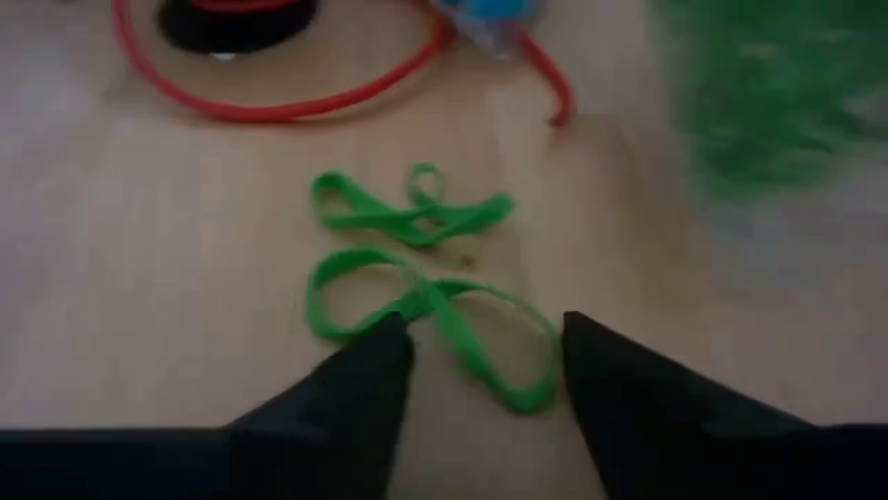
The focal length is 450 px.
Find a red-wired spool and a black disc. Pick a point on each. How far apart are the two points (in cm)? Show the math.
Red-wired spool: pixel (292, 111), depth ≈ 14.8 cm
Black disc: pixel (204, 32), depth ≈ 17.4 cm
Gap across the image ≈ 5.9 cm
Depth gap = 17.4 - 14.8 = 2.6 cm
Distance = √(gap across the image² + depth gap²) = √(5.9² + 2.6²) = 6.4 cm
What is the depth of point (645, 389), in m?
0.07
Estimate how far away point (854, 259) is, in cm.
12.0
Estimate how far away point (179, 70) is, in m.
0.17
